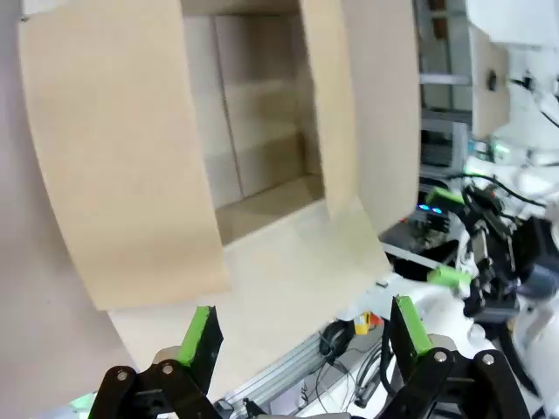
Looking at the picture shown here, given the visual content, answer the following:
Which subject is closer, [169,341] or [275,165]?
[169,341]

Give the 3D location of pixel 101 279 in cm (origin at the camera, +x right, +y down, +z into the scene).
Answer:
(-14.6, 5.4, 24.0)

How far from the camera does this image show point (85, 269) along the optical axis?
0.757 feet

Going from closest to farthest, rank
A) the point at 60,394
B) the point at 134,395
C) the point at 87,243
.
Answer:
the point at 134,395 < the point at 87,243 < the point at 60,394

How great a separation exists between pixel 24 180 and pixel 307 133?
1.193 feet

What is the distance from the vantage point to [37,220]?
276 mm

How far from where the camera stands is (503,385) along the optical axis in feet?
0.227

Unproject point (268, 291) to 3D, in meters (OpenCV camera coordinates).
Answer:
(-0.004, 0.084, 0.347)

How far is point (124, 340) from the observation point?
26.8 cm

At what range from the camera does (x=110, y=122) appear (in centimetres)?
20.3

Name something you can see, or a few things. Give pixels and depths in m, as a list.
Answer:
- box (123, 157): 0.216 m

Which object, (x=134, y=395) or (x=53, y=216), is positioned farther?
(x=53, y=216)

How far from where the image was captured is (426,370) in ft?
0.282

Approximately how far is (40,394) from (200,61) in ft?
1.532

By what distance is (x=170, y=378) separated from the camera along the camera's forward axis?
9.2cm

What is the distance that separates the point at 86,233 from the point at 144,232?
0.048 m

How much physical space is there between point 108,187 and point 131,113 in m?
0.059

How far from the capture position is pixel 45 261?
28.9cm
